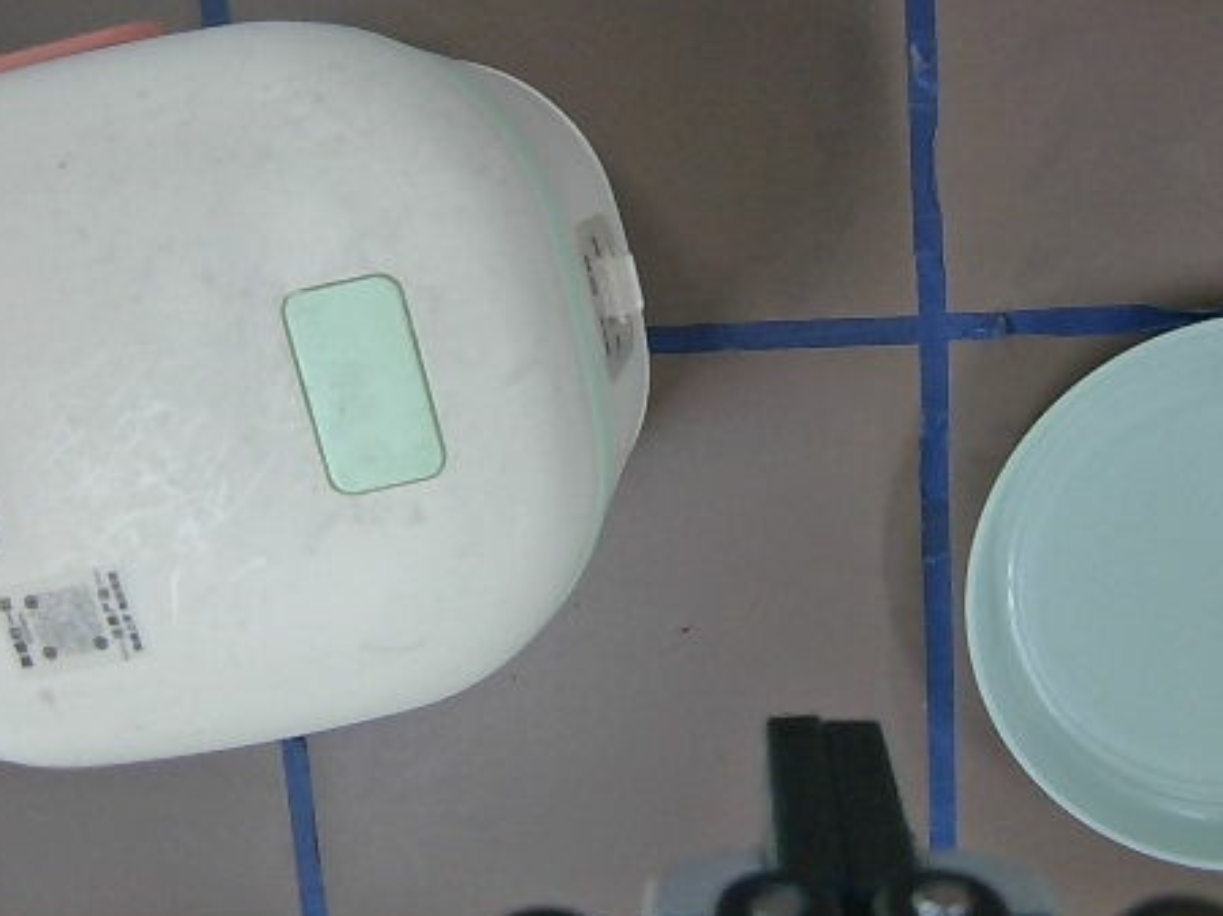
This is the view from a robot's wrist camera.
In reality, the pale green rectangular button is 0.025 metres wide.
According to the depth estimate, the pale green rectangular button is 0.263 metres from the camera.
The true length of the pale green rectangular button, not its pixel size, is 0.044 metres.
